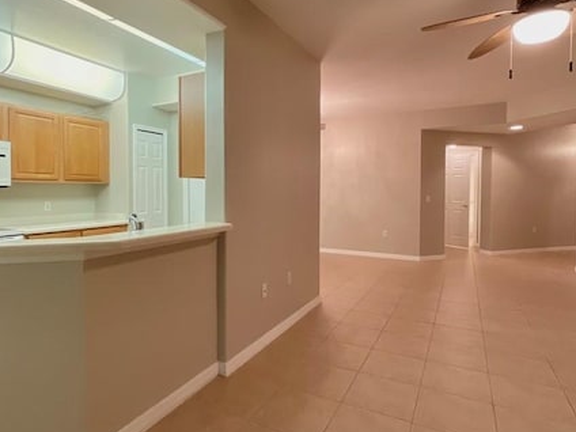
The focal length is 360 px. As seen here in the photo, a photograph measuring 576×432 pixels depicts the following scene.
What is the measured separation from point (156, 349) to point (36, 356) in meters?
0.59

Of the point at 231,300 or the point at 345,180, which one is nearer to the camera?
the point at 231,300

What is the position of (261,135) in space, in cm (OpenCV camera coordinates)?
(-22, -64, 275)

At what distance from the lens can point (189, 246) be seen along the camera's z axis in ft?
7.05

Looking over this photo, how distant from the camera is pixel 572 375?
8.26ft

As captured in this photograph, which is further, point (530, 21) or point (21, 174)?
point (21, 174)

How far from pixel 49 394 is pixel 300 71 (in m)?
3.00

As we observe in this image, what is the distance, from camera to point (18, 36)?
3.05 m

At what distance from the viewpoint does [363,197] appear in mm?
6633

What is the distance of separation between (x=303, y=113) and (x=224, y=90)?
49.1 inches

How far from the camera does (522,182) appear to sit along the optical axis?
6994 millimetres

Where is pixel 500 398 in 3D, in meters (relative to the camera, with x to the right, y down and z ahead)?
(1.25, 1.08, 2.24)

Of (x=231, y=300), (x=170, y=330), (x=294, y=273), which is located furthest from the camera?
(x=294, y=273)

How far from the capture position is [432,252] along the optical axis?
6.42 m

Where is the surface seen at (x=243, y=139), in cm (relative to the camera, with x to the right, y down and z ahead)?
(-33, -56, 253)

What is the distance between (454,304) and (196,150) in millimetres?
3170

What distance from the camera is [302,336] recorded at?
3081 millimetres

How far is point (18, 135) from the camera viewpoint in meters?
3.39

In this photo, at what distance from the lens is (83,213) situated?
427 centimetres

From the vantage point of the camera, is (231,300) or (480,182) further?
(480,182)

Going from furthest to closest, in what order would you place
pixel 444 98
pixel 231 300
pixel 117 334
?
pixel 444 98, pixel 231 300, pixel 117 334

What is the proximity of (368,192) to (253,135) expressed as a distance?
4303 mm

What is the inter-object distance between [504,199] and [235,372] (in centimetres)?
641
